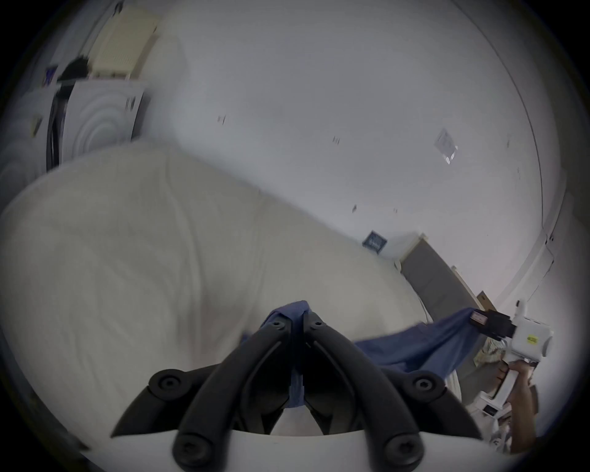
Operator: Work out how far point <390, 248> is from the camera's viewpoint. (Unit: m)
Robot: about 1.253 metres
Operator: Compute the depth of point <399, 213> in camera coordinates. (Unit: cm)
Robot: about 110.2 centimetres
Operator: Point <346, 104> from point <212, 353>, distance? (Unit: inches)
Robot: about 45.9 inches
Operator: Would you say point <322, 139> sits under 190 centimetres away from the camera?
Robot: yep
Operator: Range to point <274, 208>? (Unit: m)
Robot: about 0.859 metres
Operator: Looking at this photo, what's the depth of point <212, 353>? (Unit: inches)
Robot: about 10.0 inches
